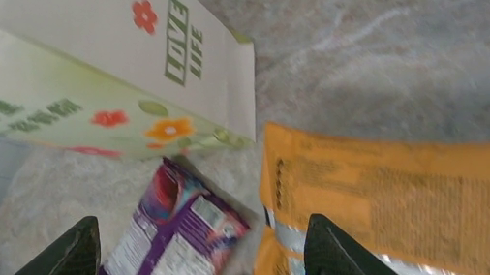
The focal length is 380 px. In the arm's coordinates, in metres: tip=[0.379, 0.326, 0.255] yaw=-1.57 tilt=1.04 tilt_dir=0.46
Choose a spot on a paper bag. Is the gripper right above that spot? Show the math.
Paper bag: pixel (38, 31)
Where the gripper would land: (406, 257)
Offset right in the image ≈ -0.111 m
Offset up in the image ≈ 0.109 m
Image right, in the arm's axes = (cos(yaw), sin(yaw)) = (cos(-1.57), sin(-1.57)) = (0.001, -1.000)
Image up, in the arm's axes = (-sin(yaw), cos(yaw)) = (1.000, 0.001)
Move = offset right × image right + offset up × image up = -0.111 × (0.001, -1.000) + 0.109 × (1.000, 0.001) = (0.109, 0.111) m
New position = tip + move = (0.379, 0.326) + (0.109, 0.111) = (0.488, 0.437) m
Length of the move = √(0.109² + 0.111²) = 0.156 m
Lined up (within 0.02 m)? 0.156 ≥ 0.02, so no
